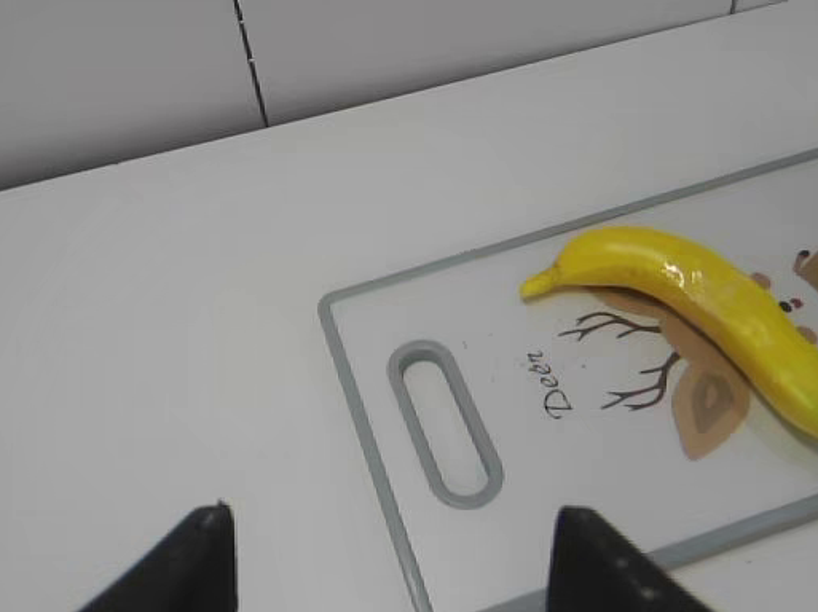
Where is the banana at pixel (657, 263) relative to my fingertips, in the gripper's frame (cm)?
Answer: The TCP reaches the banana at pixel (657, 263) after a tool-frame translation of 15.5 centimeters to the right, 3.3 centimeters down and 33.7 centimeters forward.
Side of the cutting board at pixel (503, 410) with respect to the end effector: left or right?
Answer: Right, that's it.
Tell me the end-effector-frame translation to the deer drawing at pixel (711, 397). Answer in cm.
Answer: Move the gripper 17.7 centimeters to the right, 9.6 centimeters down and 29.2 centimeters forward.
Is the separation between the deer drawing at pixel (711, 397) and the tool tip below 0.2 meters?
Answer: No
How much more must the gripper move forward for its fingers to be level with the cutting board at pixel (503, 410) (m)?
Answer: 0.298 meters.
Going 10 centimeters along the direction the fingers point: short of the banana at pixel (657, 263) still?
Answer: Yes
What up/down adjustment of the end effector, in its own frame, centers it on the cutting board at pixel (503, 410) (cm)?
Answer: Shift 10.7 centimeters down.
